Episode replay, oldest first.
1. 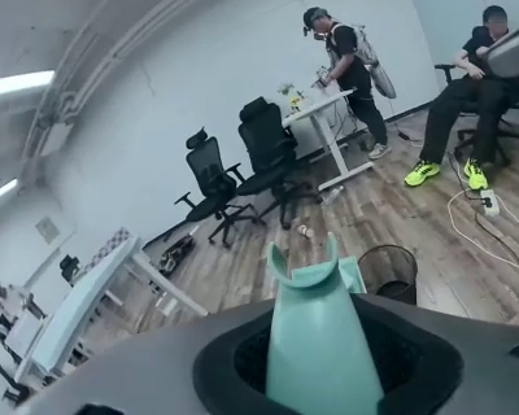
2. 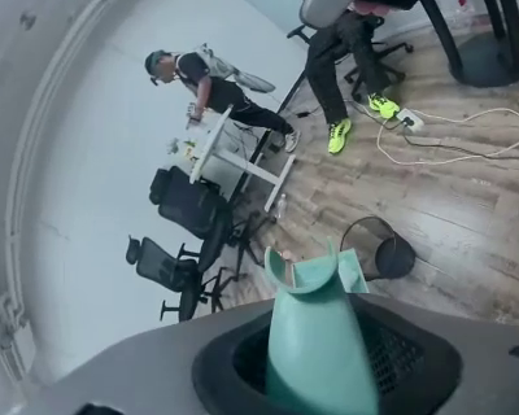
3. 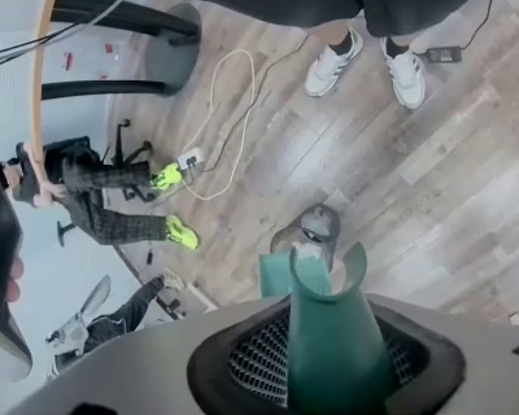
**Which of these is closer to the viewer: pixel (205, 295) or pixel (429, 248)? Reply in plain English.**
It looks like pixel (429, 248) is nearer.

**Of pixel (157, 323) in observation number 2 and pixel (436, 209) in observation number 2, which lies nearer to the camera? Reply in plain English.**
The closer one is pixel (436, 209) in observation number 2.

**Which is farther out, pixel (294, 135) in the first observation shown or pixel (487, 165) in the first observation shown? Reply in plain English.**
The more distant is pixel (294, 135) in the first observation shown.

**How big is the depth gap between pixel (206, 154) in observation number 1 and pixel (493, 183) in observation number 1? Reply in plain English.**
Estimated 1.67 meters.

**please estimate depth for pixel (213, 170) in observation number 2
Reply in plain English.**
I'd say 2.88 meters.

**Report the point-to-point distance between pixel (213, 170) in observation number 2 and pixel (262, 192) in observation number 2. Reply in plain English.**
About 0.98 meters apart.

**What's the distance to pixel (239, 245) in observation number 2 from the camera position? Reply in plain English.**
The camera is 1.93 meters from pixel (239, 245) in observation number 2.

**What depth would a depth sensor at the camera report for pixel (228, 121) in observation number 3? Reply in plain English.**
Roughly 0.96 meters from the viewpoint.

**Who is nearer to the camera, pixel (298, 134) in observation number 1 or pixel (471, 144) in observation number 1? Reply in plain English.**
Pixel (471, 144) in observation number 1 is nearer.

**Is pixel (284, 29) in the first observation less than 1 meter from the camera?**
No.

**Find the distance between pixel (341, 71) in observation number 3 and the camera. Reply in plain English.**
Maybe 0.60 meters.

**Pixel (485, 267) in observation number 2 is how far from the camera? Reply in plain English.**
Around 0.38 meters.

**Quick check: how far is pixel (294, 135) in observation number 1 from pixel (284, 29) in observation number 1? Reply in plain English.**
Around 1.54 meters.

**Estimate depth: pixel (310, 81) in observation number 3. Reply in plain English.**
The depth is 0.64 meters.

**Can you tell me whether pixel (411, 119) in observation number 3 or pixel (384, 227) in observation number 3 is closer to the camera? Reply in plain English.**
Pixel (411, 119) in observation number 3, by the look of it.

